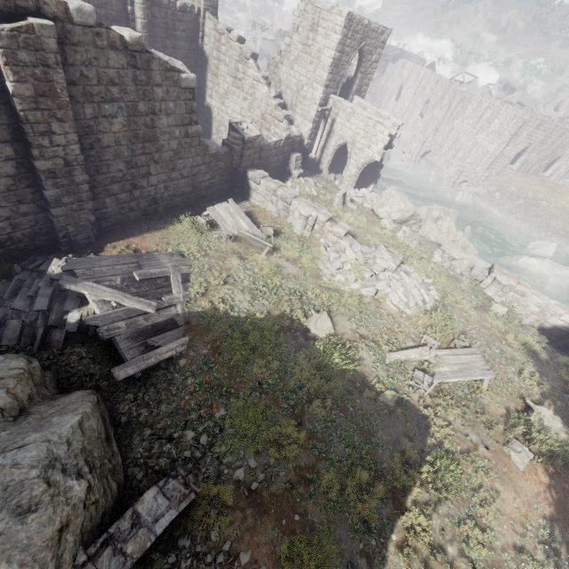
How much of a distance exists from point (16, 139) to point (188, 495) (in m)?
10.4

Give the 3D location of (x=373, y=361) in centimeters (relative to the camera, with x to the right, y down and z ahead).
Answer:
(319, 274, 1015)

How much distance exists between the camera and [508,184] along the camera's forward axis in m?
38.0

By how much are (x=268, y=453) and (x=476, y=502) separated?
562cm

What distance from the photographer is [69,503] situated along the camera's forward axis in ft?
15.9

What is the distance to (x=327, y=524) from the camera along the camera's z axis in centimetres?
643

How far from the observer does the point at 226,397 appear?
7.95m

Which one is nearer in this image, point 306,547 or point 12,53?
point 306,547

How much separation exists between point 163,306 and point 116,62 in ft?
25.4

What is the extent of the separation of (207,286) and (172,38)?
18.0 m

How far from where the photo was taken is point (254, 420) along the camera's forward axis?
776 centimetres

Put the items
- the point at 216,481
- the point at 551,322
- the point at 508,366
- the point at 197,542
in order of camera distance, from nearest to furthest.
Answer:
the point at 197,542 < the point at 216,481 < the point at 508,366 < the point at 551,322

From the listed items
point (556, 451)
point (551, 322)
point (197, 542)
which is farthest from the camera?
point (551, 322)

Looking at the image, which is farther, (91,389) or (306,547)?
(91,389)

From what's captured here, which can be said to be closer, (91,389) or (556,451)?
(91,389)

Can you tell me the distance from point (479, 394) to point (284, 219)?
11.8m

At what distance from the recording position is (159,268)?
1037 centimetres

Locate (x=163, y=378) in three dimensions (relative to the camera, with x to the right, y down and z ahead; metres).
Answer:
(-3.43, 2.65, 8.05)

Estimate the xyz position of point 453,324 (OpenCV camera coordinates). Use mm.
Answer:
(7060, 1649, 11859)

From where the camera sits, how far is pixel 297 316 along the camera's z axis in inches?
428

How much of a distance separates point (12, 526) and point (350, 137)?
24.7 metres

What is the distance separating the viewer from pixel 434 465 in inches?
299

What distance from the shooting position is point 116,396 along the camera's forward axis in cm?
742
